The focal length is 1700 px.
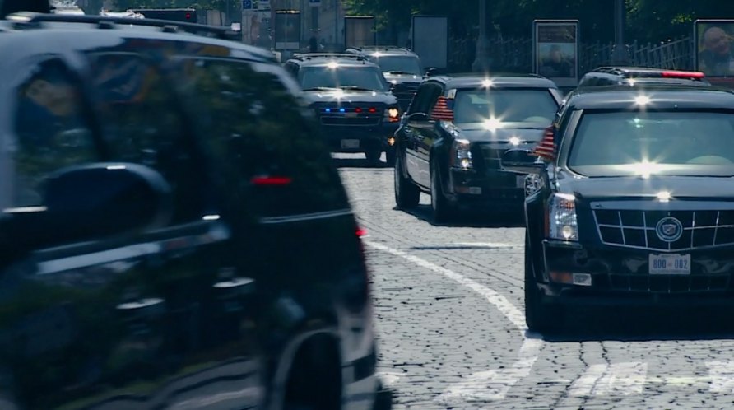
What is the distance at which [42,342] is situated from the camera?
3.83 meters

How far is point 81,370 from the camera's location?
4.02 metres

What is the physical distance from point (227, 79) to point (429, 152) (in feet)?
48.6

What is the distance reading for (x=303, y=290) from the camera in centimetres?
539

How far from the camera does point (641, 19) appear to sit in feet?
166

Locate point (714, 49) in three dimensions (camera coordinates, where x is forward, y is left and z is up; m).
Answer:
(34.41, -7.02, 3.13)

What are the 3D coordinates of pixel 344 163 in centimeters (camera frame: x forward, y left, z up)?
(3130, 42, 76)

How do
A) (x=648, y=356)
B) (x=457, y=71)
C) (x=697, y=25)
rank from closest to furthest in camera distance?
(x=648, y=356) < (x=697, y=25) < (x=457, y=71)

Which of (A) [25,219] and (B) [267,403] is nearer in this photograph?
(A) [25,219]

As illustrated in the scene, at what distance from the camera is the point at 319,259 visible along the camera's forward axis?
5562mm

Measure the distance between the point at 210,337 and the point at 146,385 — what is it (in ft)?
1.40

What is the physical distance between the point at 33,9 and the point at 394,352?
2.97 metres

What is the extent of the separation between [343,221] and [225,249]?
39.8 inches

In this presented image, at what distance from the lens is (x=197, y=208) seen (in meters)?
4.85

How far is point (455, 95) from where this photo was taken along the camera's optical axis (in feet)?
66.0

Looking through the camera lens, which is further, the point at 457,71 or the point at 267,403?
the point at 457,71

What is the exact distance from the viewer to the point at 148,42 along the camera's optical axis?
192 inches

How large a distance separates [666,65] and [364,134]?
72.6 feet

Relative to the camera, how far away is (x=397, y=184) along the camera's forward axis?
2198 centimetres

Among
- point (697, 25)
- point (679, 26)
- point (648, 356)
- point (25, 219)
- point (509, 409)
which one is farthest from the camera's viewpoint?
point (679, 26)

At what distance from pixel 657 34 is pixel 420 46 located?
12216 millimetres

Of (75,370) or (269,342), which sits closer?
(75,370)

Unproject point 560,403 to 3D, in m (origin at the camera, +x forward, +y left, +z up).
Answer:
(8.42, -0.96, -0.98)
